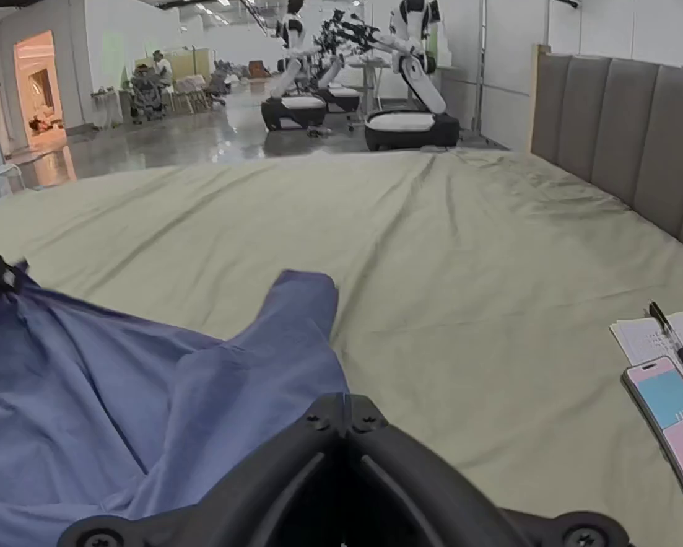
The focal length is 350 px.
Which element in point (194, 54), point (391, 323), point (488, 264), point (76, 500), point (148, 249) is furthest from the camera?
point (194, 54)

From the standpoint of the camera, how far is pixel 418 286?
17.10 inches

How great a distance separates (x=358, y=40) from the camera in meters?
2.39

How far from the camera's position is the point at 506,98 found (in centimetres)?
260.3

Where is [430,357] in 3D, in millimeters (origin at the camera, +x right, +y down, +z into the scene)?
(87, 83, 335)

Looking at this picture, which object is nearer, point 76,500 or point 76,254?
point 76,500

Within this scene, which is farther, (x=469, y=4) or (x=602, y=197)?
(x=469, y=4)

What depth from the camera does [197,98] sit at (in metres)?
6.07

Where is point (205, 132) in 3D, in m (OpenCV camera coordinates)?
(-1.840, -1.879, 4.285)

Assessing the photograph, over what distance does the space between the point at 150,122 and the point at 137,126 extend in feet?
0.90

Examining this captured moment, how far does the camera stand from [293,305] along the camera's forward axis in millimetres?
370

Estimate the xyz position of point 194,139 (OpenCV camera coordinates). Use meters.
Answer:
(-1.884, -1.682, 4.023)

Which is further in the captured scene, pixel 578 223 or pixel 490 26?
pixel 490 26

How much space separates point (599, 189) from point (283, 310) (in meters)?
0.86

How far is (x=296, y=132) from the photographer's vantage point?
148.17 inches

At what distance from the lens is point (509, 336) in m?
0.35

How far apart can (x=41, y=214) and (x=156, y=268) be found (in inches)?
22.84

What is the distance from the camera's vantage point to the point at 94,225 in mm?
620

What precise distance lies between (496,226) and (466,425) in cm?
40.4

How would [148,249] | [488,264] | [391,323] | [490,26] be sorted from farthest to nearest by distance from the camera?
1. [490,26]
2. [148,249]
3. [488,264]
4. [391,323]

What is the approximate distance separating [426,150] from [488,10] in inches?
65.82

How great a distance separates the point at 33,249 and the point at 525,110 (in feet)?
10.01

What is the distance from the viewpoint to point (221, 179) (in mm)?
830
